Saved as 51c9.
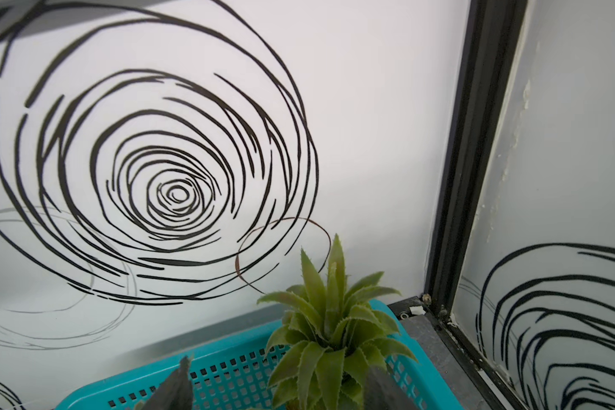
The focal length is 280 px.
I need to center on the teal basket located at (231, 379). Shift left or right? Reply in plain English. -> From the hand's current position, the teal basket located at (231, 379) is to the left.
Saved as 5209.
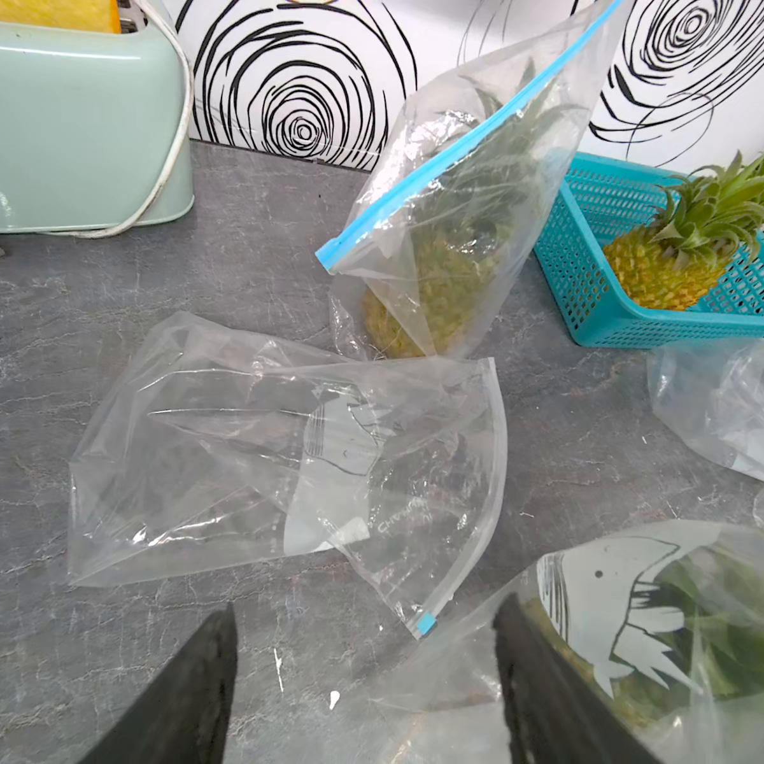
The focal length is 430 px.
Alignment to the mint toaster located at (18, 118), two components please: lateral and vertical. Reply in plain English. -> You point straight at the mint toaster located at (18, 118) after moving 25.4 cm left and 11.1 cm up.
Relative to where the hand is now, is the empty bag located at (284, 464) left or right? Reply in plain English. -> From the hand's current position, the empty bag located at (284, 464) is to the left.
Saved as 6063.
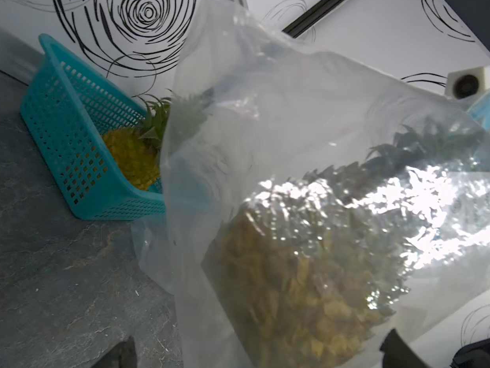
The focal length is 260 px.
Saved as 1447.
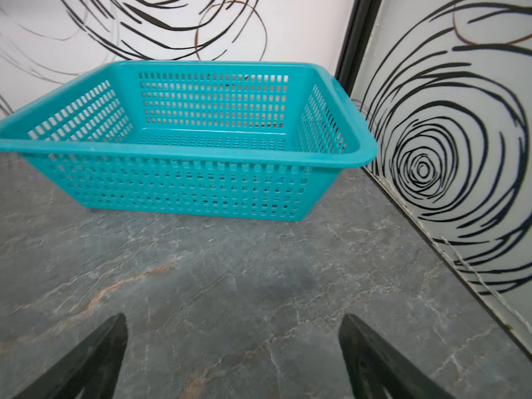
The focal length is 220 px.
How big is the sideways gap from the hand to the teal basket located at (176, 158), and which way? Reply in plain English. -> I need to move sideways to line up with the teal basket located at (176, 158), and the move is 4.8 cm left.
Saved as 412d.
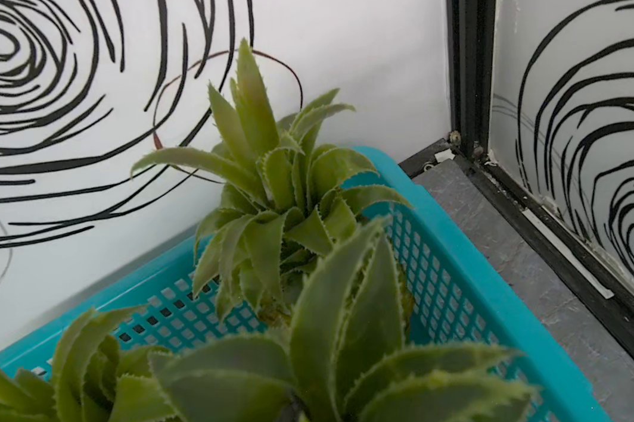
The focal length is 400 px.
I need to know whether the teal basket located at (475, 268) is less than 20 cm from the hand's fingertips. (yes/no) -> yes
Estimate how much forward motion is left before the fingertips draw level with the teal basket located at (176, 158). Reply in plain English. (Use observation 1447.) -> Measured along the approach axis, the fingertips are short of the teal basket located at (176, 158) by 11.1 cm.
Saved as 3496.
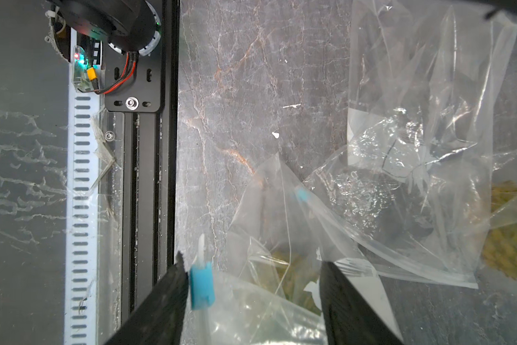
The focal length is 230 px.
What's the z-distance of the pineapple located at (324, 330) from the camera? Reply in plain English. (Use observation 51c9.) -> The camera is separated from the pineapple located at (324, 330) by 19.2 cm.
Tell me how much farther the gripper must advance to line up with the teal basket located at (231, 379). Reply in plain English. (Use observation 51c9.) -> For the fingertips to be even with the teal basket located at (231, 379), the arm must advance 14.2 cm.
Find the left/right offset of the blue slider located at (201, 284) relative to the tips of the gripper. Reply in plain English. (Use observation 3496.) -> For the fingers to line up with the blue slider located at (201, 284), the hand should shift 2.3 cm left.
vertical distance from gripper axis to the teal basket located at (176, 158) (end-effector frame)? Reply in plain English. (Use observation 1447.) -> Relative to where the jaws point in the wrist view, the teal basket located at (176, 158) is 3.5 cm up.
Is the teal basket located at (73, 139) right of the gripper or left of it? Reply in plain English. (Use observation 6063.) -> Relative to the end effector, the teal basket located at (73, 139) falls on the left.
